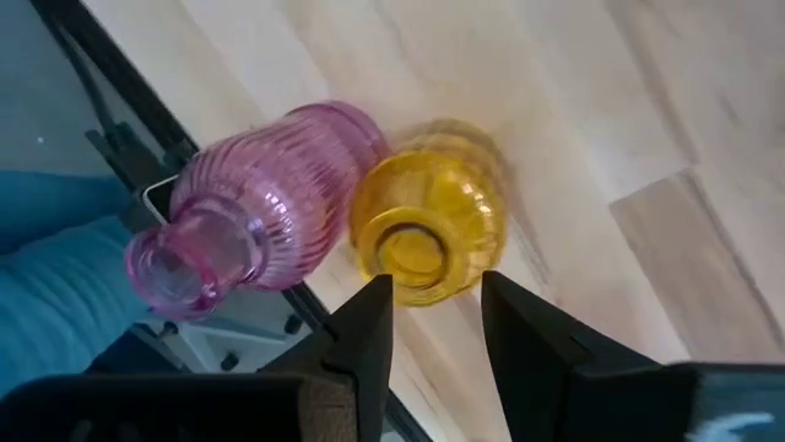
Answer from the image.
Q: Suppose the picture is rotated 270 degrees counterclockwise. Is the pink vase seen at x=265, y=195 then in the top or bottom half?
A: top
Q: Switching this landscape shot to portrait by rotating it 90 degrees to the right, is the yellow vase seen at x=428, y=227 below or above the pink vase seen at x=265, y=195?
A: below
